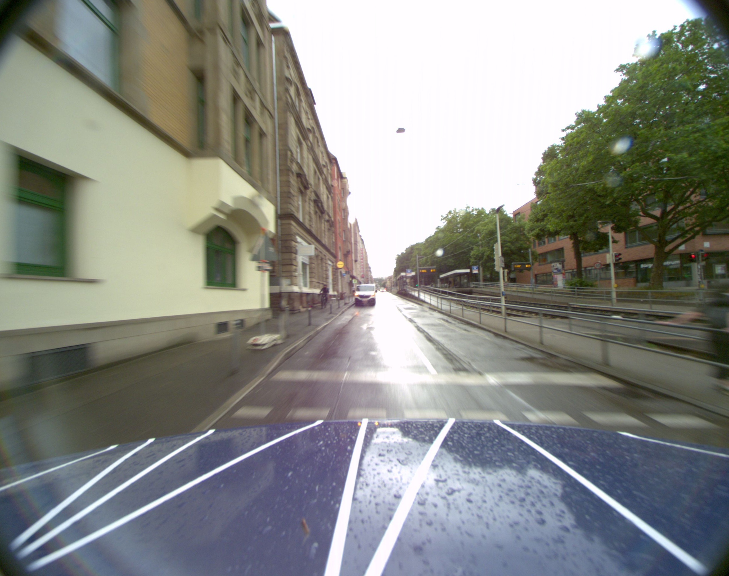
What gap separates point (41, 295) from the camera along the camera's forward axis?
12.1 feet

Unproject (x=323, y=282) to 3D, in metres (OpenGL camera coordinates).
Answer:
(-3.75, 0.74, -22.63)

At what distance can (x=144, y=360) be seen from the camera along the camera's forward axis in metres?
5.13

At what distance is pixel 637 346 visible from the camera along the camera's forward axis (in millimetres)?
7037

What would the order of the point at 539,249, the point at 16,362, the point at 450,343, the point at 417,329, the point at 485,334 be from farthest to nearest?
the point at 539,249, the point at 417,329, the point at 485,334, the point at 450,343, the point at 16,362

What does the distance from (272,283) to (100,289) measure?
9.81 m

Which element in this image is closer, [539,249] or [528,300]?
[528,300]

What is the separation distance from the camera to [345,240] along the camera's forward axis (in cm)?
3773

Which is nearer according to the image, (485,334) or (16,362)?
(16,362)

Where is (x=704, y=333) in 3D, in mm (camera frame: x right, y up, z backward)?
(4609, -584, -3482)

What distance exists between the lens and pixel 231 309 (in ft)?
27.5

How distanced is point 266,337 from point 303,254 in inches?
289

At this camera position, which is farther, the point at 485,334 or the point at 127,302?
the point at 485,334

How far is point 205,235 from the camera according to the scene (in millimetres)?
6954

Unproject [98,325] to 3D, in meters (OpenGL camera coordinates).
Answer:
(-4.61, -0.60, -4.41)

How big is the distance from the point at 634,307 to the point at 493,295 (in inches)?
560

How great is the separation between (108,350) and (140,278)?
150 cm

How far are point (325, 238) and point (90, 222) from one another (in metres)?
20.0

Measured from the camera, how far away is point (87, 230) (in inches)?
169

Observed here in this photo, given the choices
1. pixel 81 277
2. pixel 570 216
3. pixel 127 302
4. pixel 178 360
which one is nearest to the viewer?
pixel 81 277

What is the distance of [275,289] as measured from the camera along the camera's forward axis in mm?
14199

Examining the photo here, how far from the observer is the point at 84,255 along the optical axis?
428 cm

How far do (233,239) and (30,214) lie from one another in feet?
16.7
